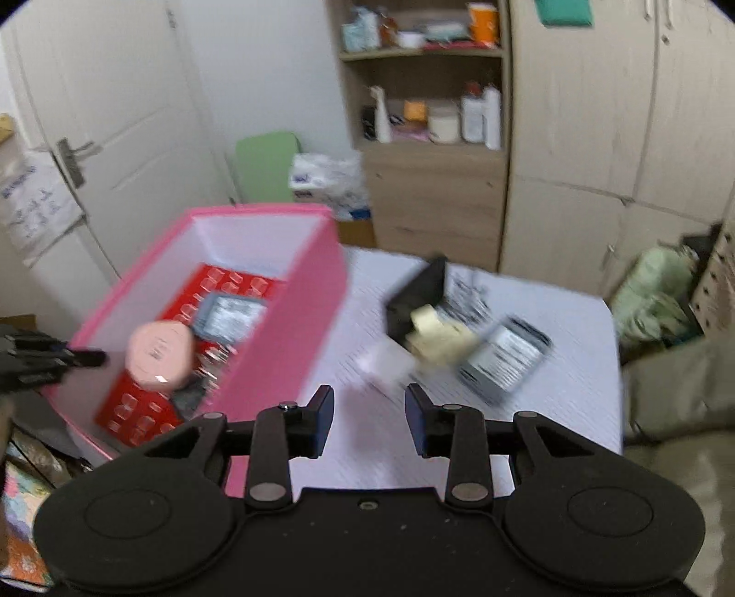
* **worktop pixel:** (574, 375)
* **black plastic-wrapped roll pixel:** Not in frame
